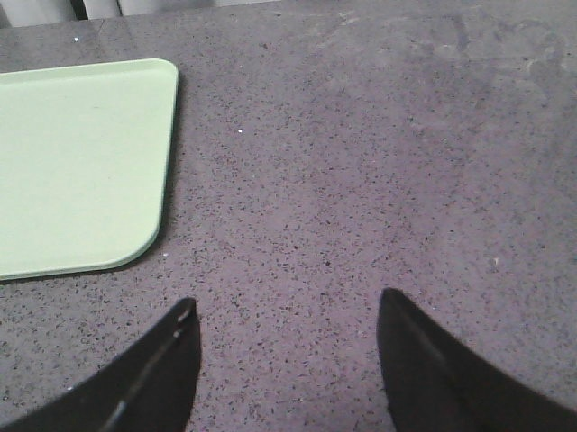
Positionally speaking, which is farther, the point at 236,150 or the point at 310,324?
the point at 236,150

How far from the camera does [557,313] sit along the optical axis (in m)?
0.277

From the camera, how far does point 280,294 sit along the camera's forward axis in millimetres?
296

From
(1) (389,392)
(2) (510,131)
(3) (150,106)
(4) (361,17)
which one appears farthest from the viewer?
(4) (361,17)

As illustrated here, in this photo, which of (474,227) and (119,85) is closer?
(474,227)

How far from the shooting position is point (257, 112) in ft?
1.409

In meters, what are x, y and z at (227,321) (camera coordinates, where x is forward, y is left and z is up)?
(0.286, 0.037, -0.075)

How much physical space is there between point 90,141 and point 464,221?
329mm

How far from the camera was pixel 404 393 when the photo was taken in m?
0.094

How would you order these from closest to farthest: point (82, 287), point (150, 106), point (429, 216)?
point (82, 287) → point (429, 216) → point (150, 106)

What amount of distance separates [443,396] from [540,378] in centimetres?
22.5

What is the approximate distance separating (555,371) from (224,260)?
0.214 meters

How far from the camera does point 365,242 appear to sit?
321 millimetres

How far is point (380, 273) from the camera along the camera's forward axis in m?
0.303

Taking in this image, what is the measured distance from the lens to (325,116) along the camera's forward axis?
419 millimetres

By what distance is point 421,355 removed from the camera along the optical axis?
0.273 feet

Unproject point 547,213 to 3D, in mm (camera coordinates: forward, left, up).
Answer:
(329, -192, -6)

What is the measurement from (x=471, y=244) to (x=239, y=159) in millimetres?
197

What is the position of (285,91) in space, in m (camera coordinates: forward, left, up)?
(0.449, 0.000, 0.116)

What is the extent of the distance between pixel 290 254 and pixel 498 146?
0.205 m

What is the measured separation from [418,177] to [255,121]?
159mm

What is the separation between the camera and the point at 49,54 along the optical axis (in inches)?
20.73

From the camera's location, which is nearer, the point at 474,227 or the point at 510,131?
the point at 474,227
